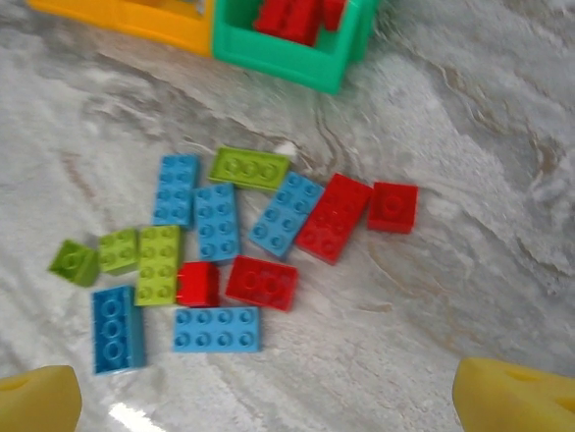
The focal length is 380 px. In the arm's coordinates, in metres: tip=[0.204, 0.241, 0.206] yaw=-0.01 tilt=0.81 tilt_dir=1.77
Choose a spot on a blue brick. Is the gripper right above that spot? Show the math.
Blue brick: pixel (203, 329)
Spot straight below the gripper: (323, 375)
Error right in the picture ≈ -0.082 m
Error up in the picture ≈ 0.033 m
Picture right, in the arm's axes = (cos(yaw), sin(yaw)) = (cos(-0.01), sin(-0.01)) = (1.000, -0.010)
Picture up, in the arm's axes = (-sin(yaw), cos(yaw)) = (0.010, 1.000)
Move = error right * picture right + error up * picture up = -0.082 * (1.000, -0.010) + 0.033 * (0.010, 1.000) = (-0.082, 0.034) m
New position = tip + move = (0.204, 0.241) + (-0.082, 0.034) = (0.122, 0.275) m
Distance to move = sqrt((-0.082)^2 + 0.034^2) = 0.089 m
Lined up (within 0.02 m)? 0.089 >= 0.02, so no
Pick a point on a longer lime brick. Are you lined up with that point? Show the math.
Longer lime brick: pixel (159, 243)
Spot straight below the gripper: (323, 375)
Error right in the picture ≈ -0.122 m
Error up in the picture ≈ 0.103 m
Picture right, in the arm's axes = (cos(yaw), sin(yaw)) = (cos(-0.01), sin(-0.01)) = (1.000, -0.010)
Picture up, in the arm's axes = (-sin(yaw), cos(yaw)) = (0.010, 1.000)
Move = error right * picture right + error up * picture up = -0.122 * (1.000, -0.010) + 0.103 * (0.010, 1.000) = (-0.121, 0.104) m
New position = tip + move = (0.204, 0.241) + (-0.121, 0.104) = (0.083, 0.345) m
Distance to move = sqrt((-0.121)^2 + 0.104^2) = 0.160 m
Lined up (within 0.02 m)? 0.160 >= 0.02, so no
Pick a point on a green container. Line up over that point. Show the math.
Green container: pixel (318, 68)
Spot straight below the gripper: (323, 375)
Error right in the picture ≈ 0.016 m
Error up in the picture ≈ 0.229 m
Picture right, in the arm's axes = (cos(yaw), sin(yaw)) = (cos(-0.01), sin(-0.01)) = (1.000, -0.010)
Picture up, in the arm's axes = (-sin(yaw), cos(yaw)) = (0.010, 1.000)
Move = error right * picture right + error up * picture up = 0.016 * (1.000, -0.010) + 0.229 * (0.010, 1.000) = (0.018, 0.229) m
New position = tip + move = (0.204, 0.241) + (0.018, 0.229) = (0.222, 0.470) m
Distance to move = sqrt(0.018^2 + 0.229^2) = 0.230 m
Lined up already (within 0.02 m)? 0.230 >= 0.02, so no
